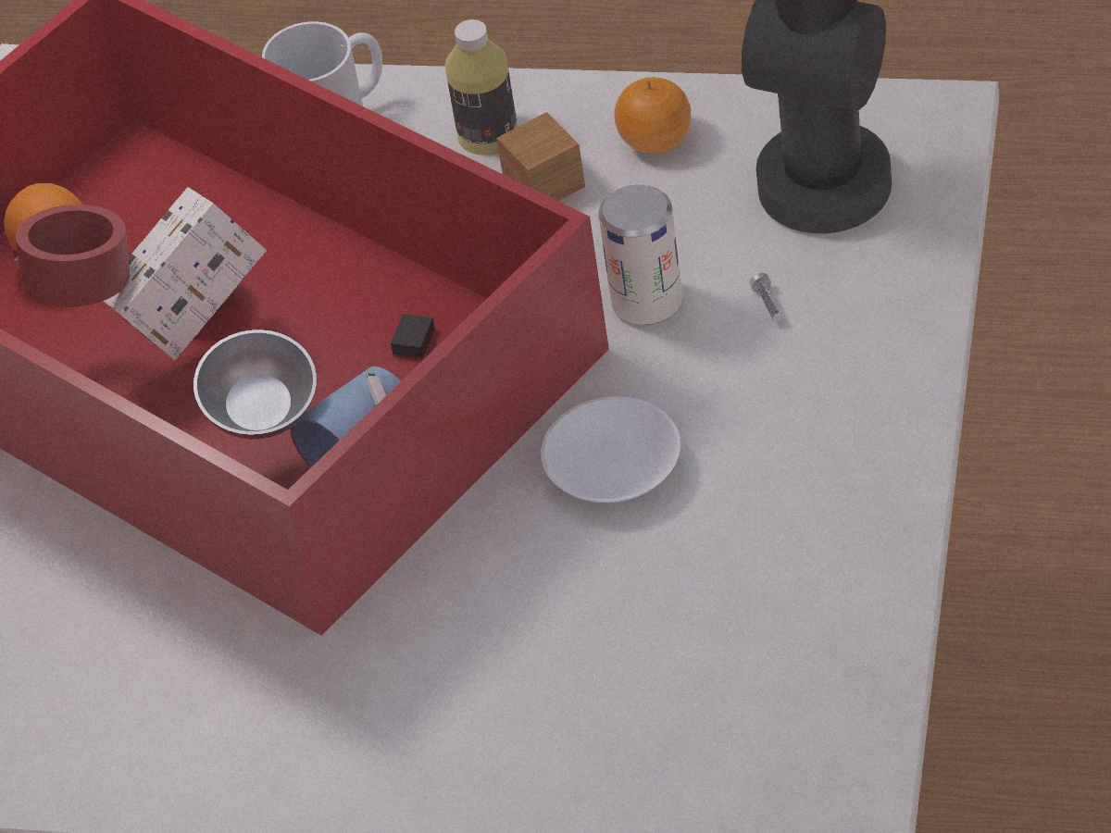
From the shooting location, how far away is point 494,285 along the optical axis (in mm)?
3351

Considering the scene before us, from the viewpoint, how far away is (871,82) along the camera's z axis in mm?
3307

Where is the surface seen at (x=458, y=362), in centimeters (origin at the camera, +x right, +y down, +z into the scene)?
(-8.3, -4.6, 312.1)

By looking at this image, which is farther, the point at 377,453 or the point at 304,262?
the point at 304,262

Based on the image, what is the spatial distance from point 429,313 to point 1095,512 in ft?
3.39

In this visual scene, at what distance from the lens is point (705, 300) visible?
131.78 inches

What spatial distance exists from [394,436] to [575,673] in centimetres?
25.1

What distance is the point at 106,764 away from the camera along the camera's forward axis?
3.06 m

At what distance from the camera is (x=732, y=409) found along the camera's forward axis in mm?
3253

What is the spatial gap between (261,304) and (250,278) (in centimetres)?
3.9

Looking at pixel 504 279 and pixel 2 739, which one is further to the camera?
pixel 504 279

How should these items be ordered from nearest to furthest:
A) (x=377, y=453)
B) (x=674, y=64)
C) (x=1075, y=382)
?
(x=377, y=453) → (x=1075, y=382) → (x=674, y=64)

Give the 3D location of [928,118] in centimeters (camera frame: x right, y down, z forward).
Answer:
(35.4, -28.3, 347.6)

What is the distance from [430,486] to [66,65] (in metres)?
0.62

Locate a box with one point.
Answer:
(184,272)

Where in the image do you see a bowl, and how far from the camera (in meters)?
(255, 384), 3.227 meters

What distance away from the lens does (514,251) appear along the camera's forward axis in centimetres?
328.9

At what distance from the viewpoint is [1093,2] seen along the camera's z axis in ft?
15.25

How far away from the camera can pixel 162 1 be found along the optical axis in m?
4.85
